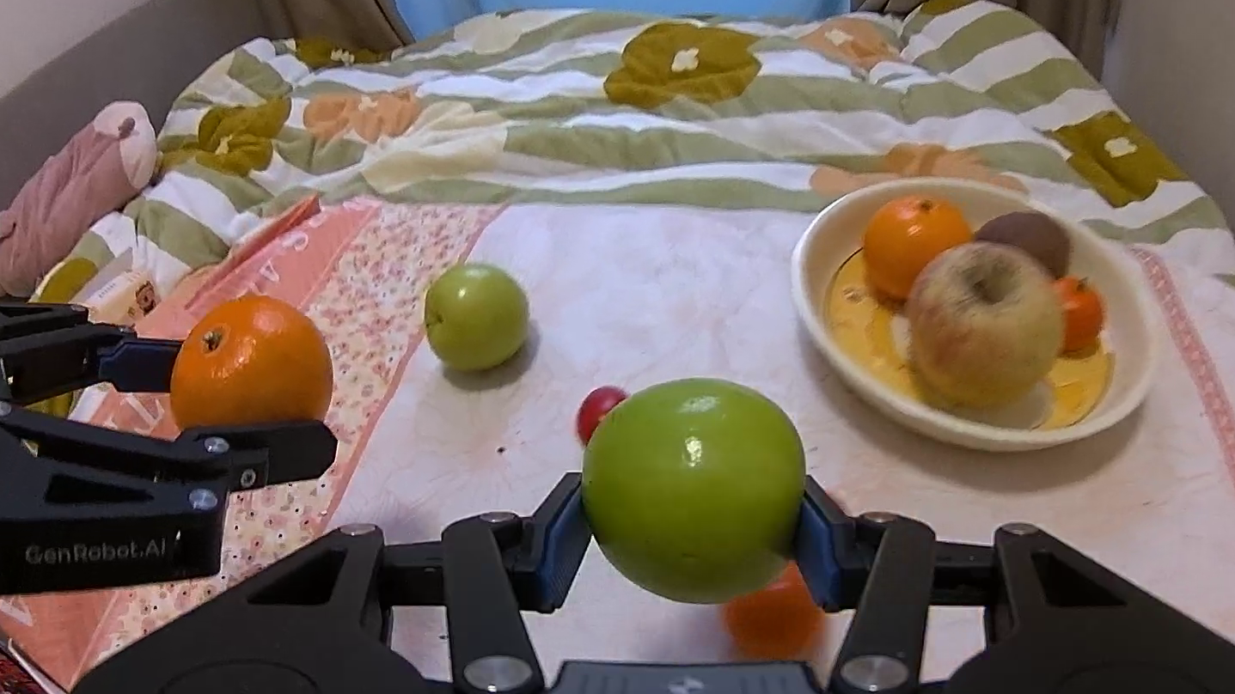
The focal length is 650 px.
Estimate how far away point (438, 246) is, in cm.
41.4
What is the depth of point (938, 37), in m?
1.040
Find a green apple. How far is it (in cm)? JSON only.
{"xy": [695, 472], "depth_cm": 11.5}
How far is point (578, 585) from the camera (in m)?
0.238
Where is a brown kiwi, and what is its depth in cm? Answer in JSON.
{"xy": [1029, 232], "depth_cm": 31.6}
